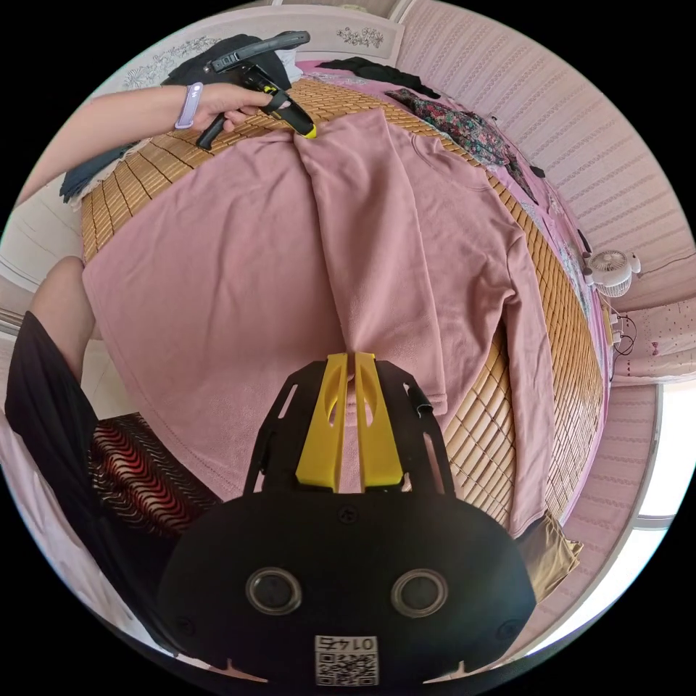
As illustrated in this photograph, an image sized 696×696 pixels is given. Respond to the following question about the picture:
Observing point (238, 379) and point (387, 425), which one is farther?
point (238, 379)

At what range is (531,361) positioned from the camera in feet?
0.91

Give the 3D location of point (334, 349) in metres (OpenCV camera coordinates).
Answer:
(-0.014, -0.005, 0.201)

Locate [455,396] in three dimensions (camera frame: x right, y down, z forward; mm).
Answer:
(128, 51, 222)

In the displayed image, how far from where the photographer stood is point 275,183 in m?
0.22

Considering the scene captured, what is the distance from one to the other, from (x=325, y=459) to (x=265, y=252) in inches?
8.77

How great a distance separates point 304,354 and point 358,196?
0.20 m

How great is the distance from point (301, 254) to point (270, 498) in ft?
0.75

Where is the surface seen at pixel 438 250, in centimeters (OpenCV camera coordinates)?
(13.2, -15.3, 26.2)

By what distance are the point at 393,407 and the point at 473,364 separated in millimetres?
203

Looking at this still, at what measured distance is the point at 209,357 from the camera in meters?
0.18

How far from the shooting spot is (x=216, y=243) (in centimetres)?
19.0

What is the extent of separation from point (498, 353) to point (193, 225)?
46.4cm

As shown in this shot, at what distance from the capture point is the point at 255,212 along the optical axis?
0.21m

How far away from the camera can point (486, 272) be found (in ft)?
0.84

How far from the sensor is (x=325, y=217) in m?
0.20

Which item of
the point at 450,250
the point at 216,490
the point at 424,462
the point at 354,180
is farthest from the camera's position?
the point at 450,250

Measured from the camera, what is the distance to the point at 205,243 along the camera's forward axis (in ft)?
0.61

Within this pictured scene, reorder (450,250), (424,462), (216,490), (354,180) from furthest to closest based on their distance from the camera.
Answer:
(450,250) > (354,180) > (216,490) > (424,462)

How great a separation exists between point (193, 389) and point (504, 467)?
443mm

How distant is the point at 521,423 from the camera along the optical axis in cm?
25.0

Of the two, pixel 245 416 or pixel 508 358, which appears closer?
pixel 245 416

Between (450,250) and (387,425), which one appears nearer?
(387,425)
